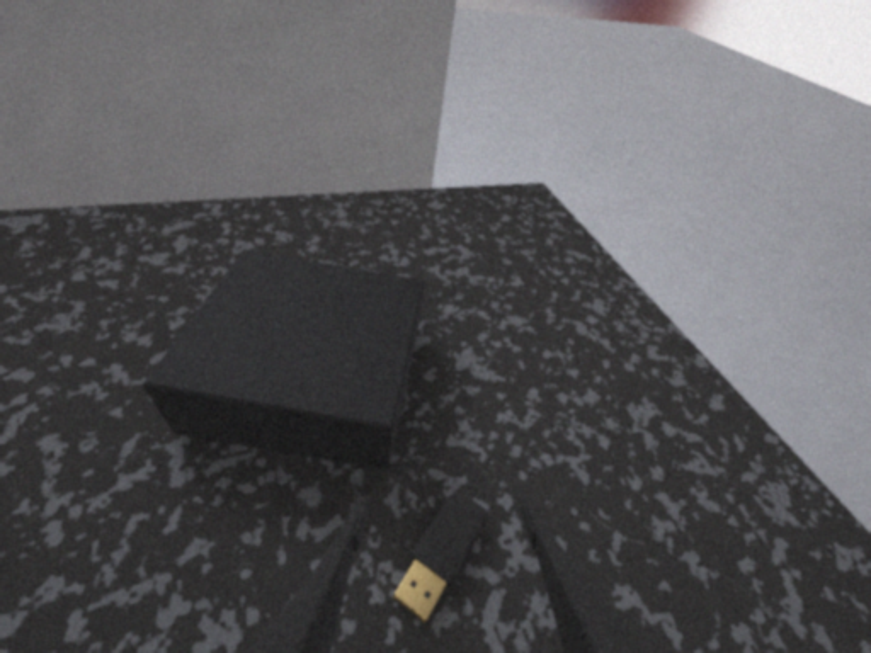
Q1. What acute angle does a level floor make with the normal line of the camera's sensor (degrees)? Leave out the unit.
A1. 46

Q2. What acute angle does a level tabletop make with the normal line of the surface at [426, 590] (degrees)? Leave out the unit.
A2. 90

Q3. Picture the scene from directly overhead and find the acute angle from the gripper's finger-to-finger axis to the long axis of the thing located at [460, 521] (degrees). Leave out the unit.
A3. 57

